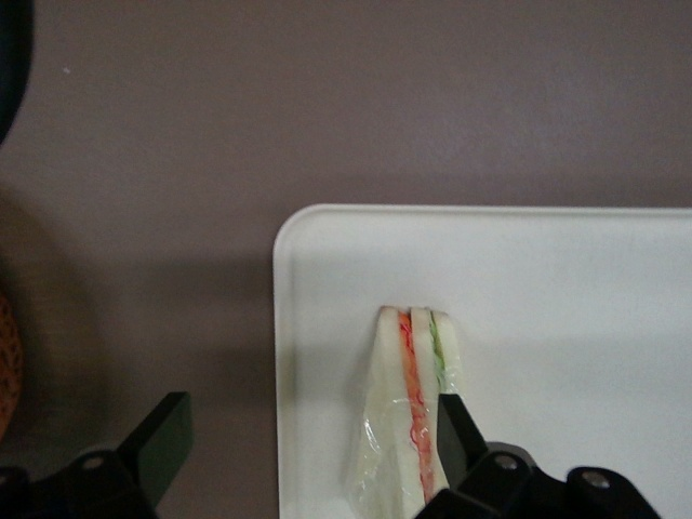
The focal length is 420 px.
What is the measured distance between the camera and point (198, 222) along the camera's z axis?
0.283m

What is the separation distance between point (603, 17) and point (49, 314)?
41.3 centimetres

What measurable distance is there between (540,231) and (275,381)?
207mm

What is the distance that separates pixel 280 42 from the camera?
26.2cm

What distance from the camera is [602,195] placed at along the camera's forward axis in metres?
0.266

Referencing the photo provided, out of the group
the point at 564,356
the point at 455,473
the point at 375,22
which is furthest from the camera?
the point at 564,356

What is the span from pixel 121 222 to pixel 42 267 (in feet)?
0.221

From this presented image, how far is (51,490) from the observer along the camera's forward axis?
0.101 m

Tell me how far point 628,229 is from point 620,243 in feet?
0.033

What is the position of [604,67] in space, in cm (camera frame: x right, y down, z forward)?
(15.7, -12.1, 25.5)

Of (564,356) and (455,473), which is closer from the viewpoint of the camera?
(455,473)

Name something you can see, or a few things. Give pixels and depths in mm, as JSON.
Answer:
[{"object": "sandwich", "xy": [404, 417], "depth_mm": 240}]

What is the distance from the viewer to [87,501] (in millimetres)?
90

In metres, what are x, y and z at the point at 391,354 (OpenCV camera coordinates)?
(0.027, 0.057, 0.267)

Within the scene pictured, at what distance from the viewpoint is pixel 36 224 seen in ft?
0.943

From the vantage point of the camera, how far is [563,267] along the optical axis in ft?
0.898

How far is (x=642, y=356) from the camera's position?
28.1 cm

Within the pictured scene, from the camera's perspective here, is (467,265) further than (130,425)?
No
